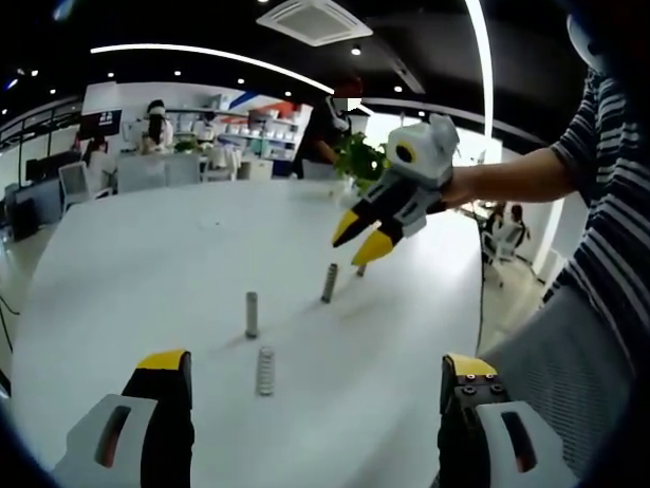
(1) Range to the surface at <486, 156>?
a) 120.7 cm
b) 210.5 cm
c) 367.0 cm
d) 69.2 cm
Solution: c)
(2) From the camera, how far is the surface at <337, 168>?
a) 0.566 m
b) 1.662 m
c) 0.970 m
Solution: c)
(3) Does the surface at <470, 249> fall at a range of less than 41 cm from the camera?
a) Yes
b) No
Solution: b)
